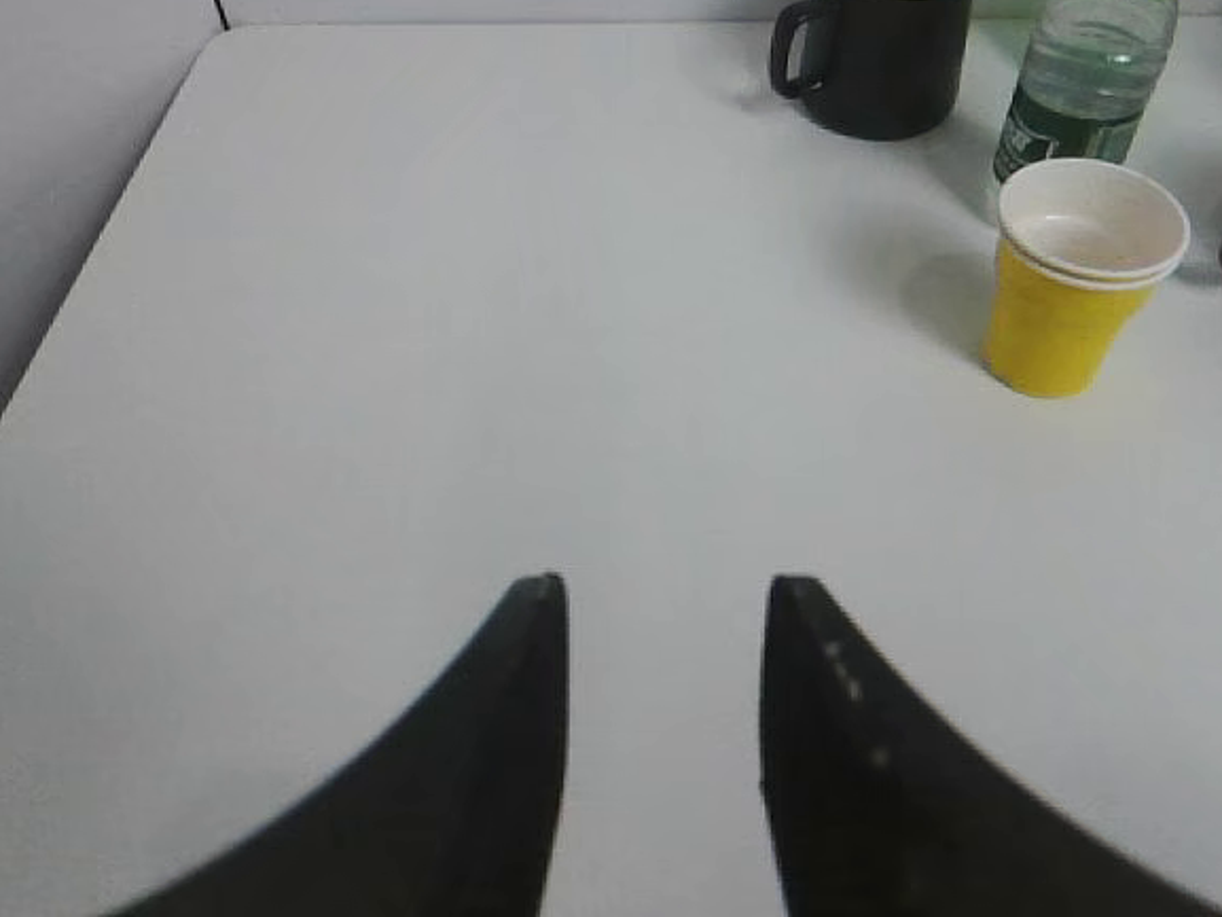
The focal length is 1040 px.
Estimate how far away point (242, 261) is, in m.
0.516
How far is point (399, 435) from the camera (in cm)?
44.0
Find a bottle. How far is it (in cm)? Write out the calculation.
Location: (1098, 49)
Edge pixels: (1041, 22), (1163, 63)
Apparent size = √((1163 − 1041)² + (63 − 22)²) = 129 px
Physical size ≈ 5.5 cm
Depth = focal length × physical size ÷ apparent size = 1040 × 5.5 ÷ 129 = 44.3 cm
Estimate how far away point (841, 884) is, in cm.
8.8
